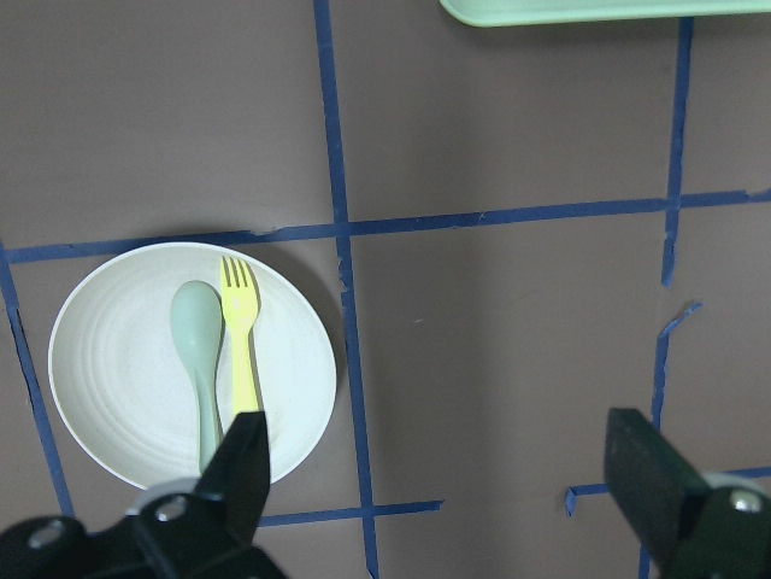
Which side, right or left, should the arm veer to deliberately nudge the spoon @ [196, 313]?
Left.
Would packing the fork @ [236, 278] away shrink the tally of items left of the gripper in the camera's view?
Yes.
